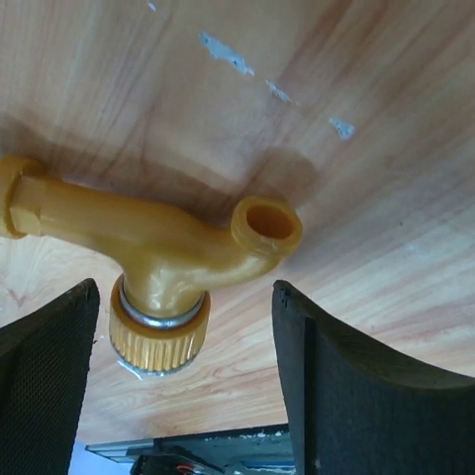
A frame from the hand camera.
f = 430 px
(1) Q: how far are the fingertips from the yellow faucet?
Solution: approximately 0.027 m
